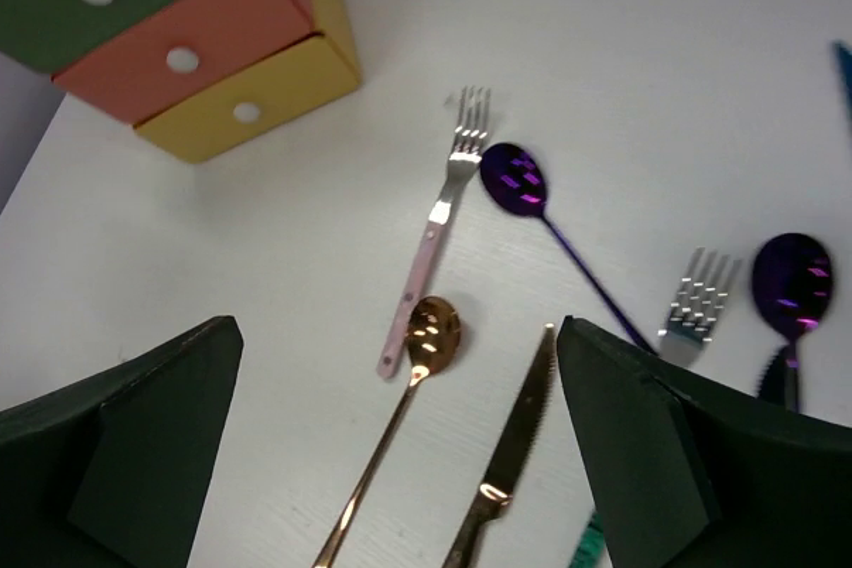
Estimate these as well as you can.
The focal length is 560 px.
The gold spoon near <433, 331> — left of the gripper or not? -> No
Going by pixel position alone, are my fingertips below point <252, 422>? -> No
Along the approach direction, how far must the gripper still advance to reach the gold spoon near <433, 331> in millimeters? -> 112 mm
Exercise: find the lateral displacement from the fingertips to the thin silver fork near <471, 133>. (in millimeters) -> Right: 54 mm
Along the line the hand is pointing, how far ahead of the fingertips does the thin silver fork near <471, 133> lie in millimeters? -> 254 mm
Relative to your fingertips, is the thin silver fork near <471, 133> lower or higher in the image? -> Higher
